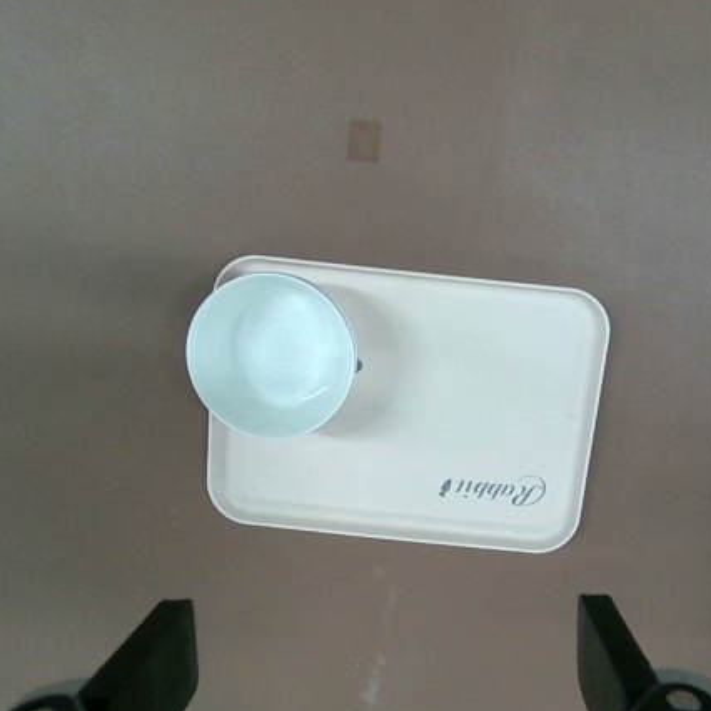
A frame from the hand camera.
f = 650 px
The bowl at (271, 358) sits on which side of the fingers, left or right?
It's left for the bowl at (271, 358).
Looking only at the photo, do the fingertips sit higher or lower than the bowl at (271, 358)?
In the photo, the fingertips appear lower than the bowl at (271, 358).
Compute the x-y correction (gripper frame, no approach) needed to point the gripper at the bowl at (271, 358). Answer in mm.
Move 113 millimetres left and 38 millimetres up.
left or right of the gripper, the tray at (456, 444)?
Confirmed: right.
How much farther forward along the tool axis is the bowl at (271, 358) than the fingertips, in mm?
337 millimetres from the fingertips.
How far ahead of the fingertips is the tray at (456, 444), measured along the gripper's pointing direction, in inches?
I'd say 14.2 inches.
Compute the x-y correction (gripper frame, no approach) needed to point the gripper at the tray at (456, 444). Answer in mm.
You'd move 30 millimetres right and 35 millimetres down.
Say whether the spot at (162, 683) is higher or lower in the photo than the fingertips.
In the photo, the spot at (162, 683) appears lower than the fingertips.
